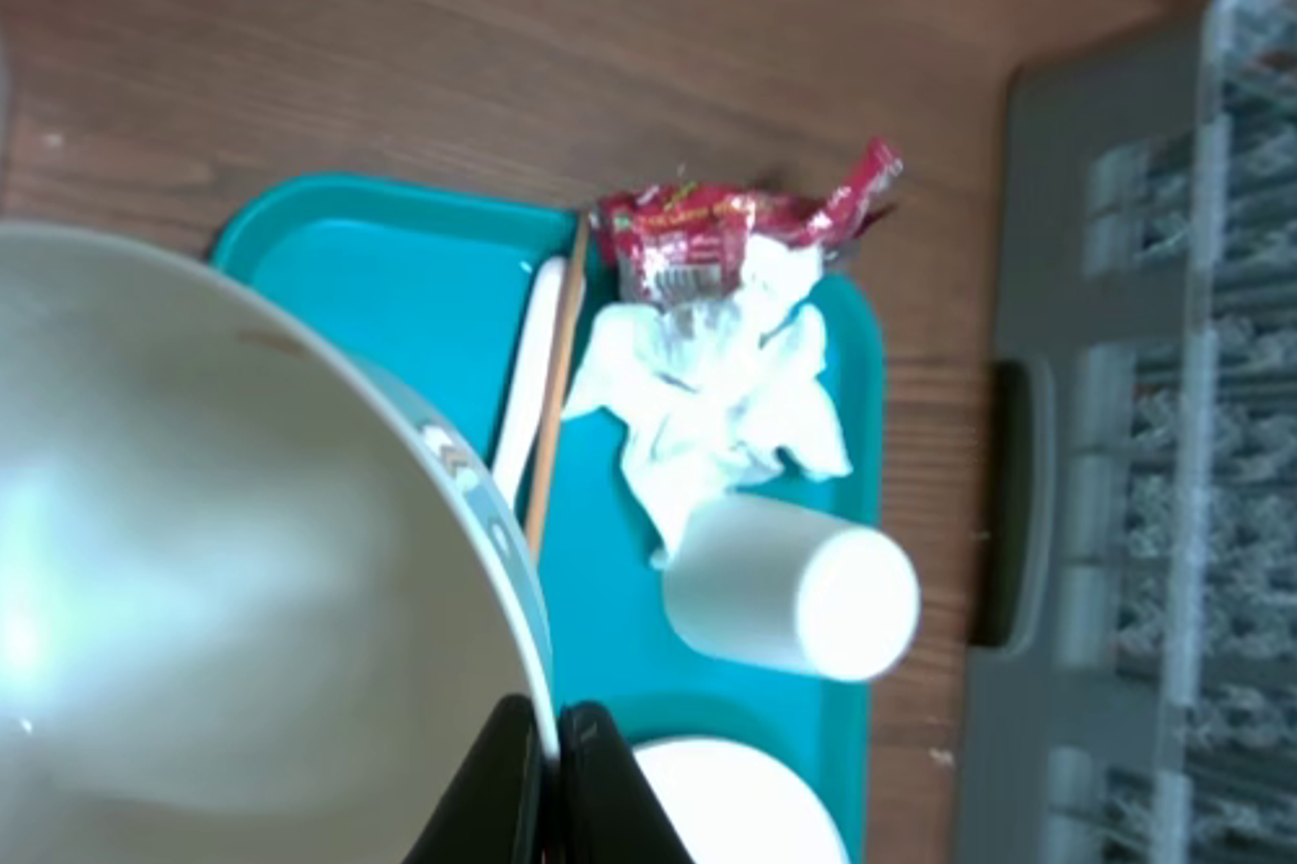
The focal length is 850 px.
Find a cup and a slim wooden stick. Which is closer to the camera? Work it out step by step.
Cup: at (789, 579), depth ≈ 30.8 cm
Slim wooden stick: at (569, 304), depth ≈ 34.6 cm
Compare the depths: 30.8 < 34.6
Closer to the camera: cup
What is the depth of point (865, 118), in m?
0.426
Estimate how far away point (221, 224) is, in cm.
31.4
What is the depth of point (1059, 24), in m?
0.479
